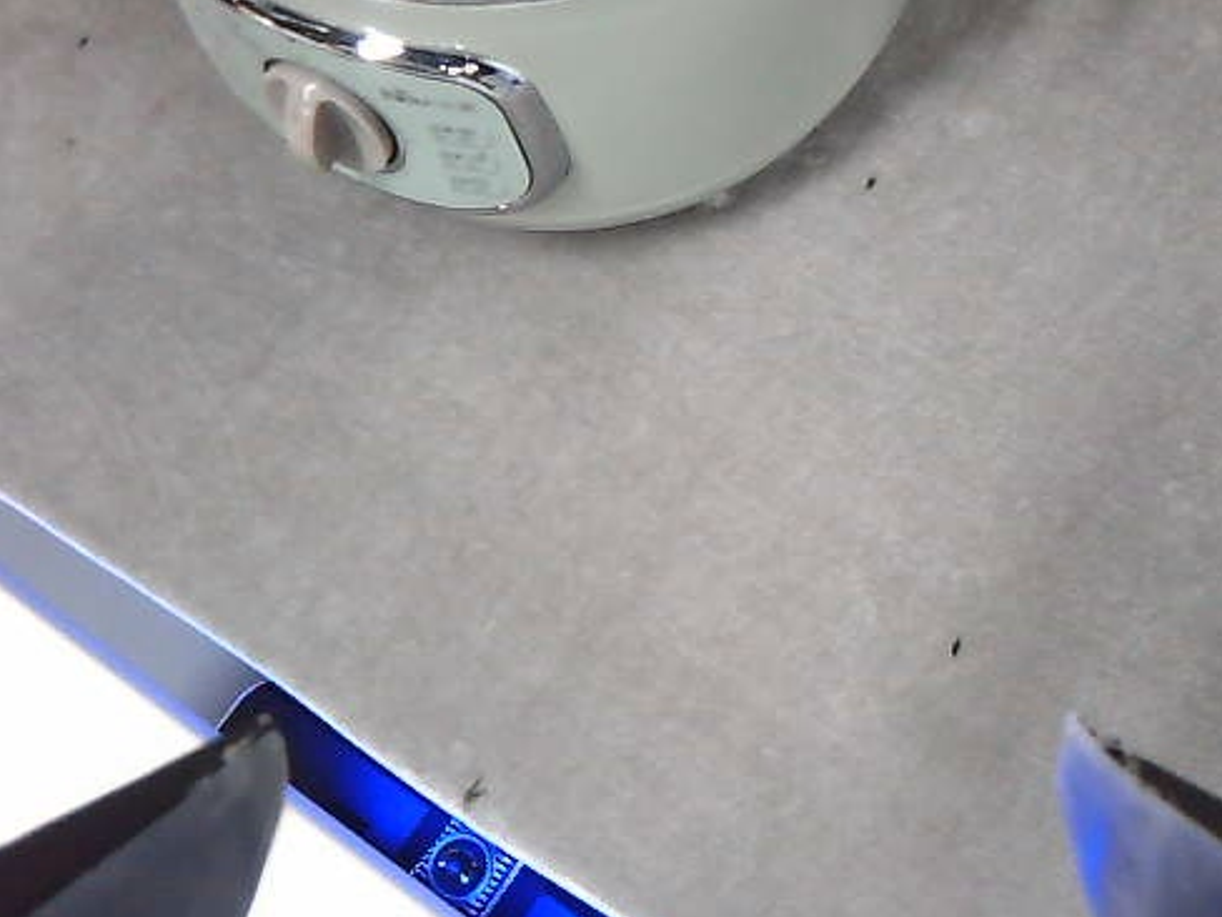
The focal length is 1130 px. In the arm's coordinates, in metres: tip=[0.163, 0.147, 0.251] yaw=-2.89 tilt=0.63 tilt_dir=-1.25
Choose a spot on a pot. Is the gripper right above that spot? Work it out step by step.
Pot: pixel (604, 111)
Going straight down, the gripper lands at: (730, 820)
Error right in the image ≈ -0.035 m
Error up in the image ≈ 0.192 m
Image right, in the arm's axes = (cos(yaw), sin(yaw)) = (cos(-2.89), sin(-2.89)) = (-0.969, -0.249)
Image up, in the arm's axes = (-sin(yaw), cos(yaw)) = (0.249, -0.969)
Move = error right * image right + error up * image up = -0.035 * (-0.969, -0.249) + 0.192 * (0.249, -0.969) = (0.082, -0.177) m
Goal = tip + move = (0.163, 0.147) + (0.082, -0.177) = (0.245, -0.030) m
Distance to move = sqrt(0.082^2 + (-0.177)^2) = 0.195 m
Lined up (within 0.02 m)? 0.195 >= 0.02, so no
